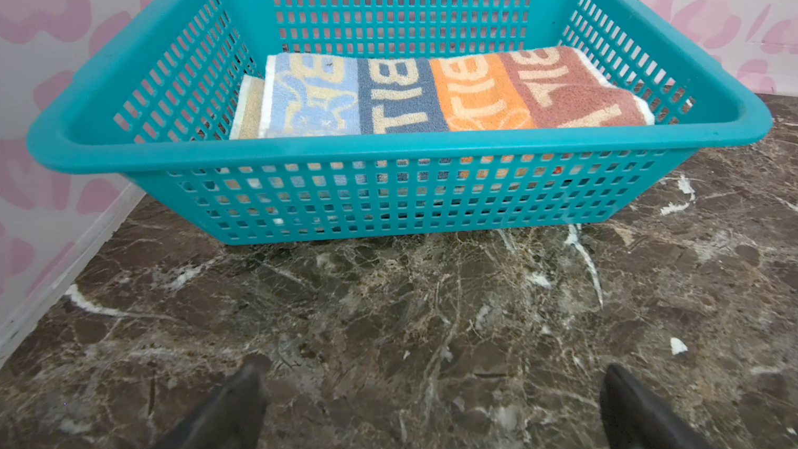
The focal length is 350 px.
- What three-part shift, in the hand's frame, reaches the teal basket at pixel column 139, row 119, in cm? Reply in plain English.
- The arm brings its fingertips to the teal basket at pixel column 139, row 119 by translating the gripper 15.7cm left, 3.0cm up and 13.0cm forward.
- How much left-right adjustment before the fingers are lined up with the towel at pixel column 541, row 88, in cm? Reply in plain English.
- The lateral offset of the towel at pixel column 541, row 88 from the gripper fingertips is 9.1cm right.
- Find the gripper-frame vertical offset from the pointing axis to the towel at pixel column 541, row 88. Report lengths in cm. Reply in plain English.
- The up/down move of the end effector in its own frame that lines it up with the towel at pixel column 541, row 88 is 2.7cm up.
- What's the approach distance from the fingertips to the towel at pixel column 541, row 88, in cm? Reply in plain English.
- Moving straight along its axis, the tool tip reaches the level of the towel at pixel column 541, row 88 after 21.0cm.
